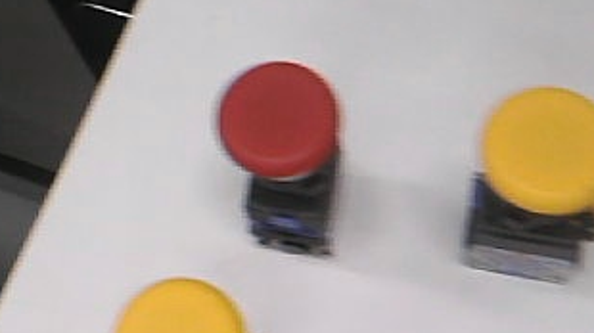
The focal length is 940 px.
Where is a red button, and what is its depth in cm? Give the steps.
Location: (278, 110)
Endpoints: (219, 120), (338, 120)
Apparent size = 338 - 219 = 119 px
Actual size: about 3.5 cm
Depth = focal length * actual size / apparent size = 940 * 3.5 / 119 = 27.6 cm
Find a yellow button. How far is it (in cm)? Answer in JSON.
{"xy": [550, 148], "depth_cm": 26.4}
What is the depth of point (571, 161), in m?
0.26
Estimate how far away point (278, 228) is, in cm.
32.1
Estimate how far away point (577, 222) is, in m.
0.29
